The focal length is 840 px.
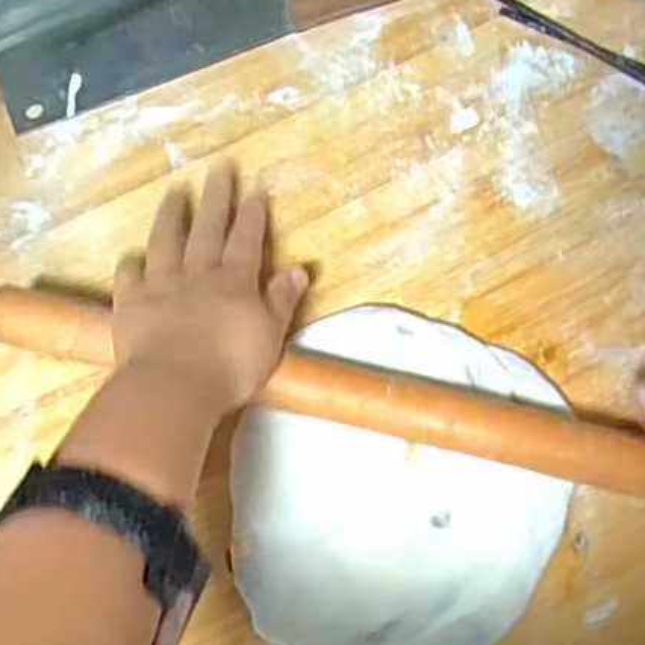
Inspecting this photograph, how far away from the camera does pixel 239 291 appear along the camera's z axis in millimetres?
439

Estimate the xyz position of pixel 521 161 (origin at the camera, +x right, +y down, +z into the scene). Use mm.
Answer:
(119, -96, 502)

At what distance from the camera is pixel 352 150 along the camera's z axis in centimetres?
51.0

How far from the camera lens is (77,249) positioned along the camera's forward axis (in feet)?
1.675

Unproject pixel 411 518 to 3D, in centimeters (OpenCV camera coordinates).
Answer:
(4.8, 10.7, 45.2)

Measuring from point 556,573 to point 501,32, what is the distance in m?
0.322

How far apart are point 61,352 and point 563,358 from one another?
0.903 feet

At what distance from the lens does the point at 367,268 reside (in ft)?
1.628

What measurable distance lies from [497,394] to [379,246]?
11.2cm

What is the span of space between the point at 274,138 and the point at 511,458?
0.235 meters

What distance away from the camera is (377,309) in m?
0.480

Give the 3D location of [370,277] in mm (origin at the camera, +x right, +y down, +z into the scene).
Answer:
(28, -26, 495)

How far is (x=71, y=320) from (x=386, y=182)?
0.193 meters

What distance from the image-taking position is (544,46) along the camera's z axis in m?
0.512

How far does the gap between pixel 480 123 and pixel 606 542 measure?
10.09 inches

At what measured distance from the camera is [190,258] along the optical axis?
458 mm

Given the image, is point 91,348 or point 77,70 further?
point 77,70

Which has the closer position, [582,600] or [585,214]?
[582,600]

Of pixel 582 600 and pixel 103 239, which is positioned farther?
pixel 103 239

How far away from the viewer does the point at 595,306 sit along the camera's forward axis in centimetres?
47.7

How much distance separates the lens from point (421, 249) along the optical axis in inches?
19.50
